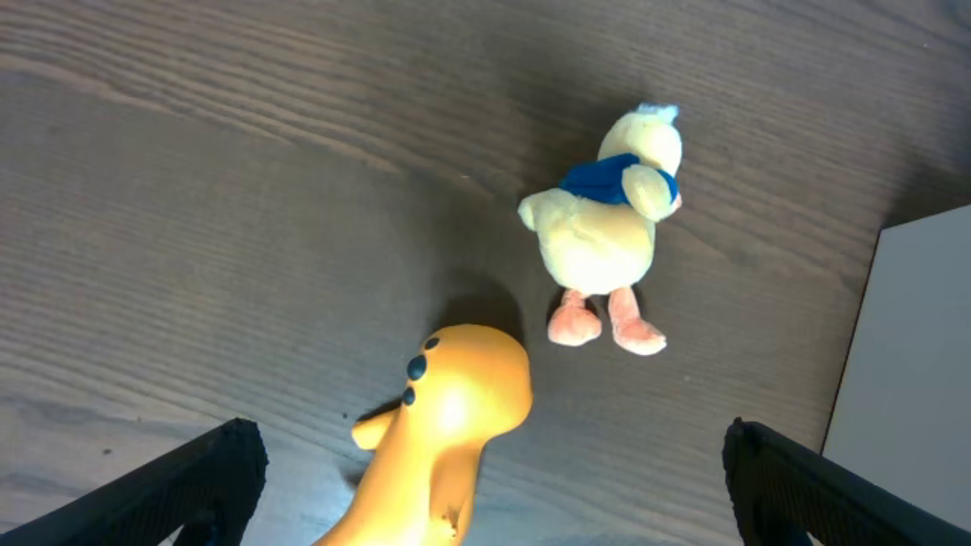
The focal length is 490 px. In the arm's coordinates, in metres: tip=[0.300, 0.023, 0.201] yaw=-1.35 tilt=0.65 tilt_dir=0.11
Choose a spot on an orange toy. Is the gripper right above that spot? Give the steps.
Orange toy: at (466, 401)
Spot straight below the gripper: (462, 398)
Error right in the image ≈ 0.002 m
Error up in the image ≈ 0.000 m
Image right, in the arm's axes = (cos(yaw), sin(yaw)) = (cos(-1.35), sin(-1.35)) = (0.219, -0.976)
Image up, in the arm's axes = (-sin(yaw), cos(yaw)) = (0.976, 0.219)
Move = error right × image right + error up × image up = 0.002 × (0.219, -0.976) + 0.000 × (0.976, 0.219) = (0.000, -0.002) m
Target = tip + move = (0.300, 0.023) + (0.000, -0.002) = (0.300, 0.021) m
Length of the move = √(0.000² + (-0.002)²) = 0.002 m
Lined up (within 0.02 m)? 0.002 < 0.02, so yes
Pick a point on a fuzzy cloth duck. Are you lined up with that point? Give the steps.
Fuzzy cloth duck: at (592, 217)
Spot straight below the gripper: (462, 398)
Error right in the image ≈ 0.067 m
Error up in the image ≈ 0.094 m
Image right, in the arm's axes = (cos(yaw), sin(yaw)) = (cos(-1.35), sin(-1.35)) = (0.219, -0.976)
Image up, in the arm's axes = (-sin(yaw), cos(yaw)) = (0.976, 0.219)
Move = error right × image right + error up × image up = 0.067 × (0.219, -0.976) + 0.094 × (0.976, 0.219) = (0.106, -0.045) m
Target = tip + move = (0.300, 0.023) + (0.106, -0.045) = (0.406, -0.022) m
Length of the move = √(0.106² + (-0.045)²) = 0.115 m
Lined up (within 0.02 m)? 0.115 ≥ 0.02, so no
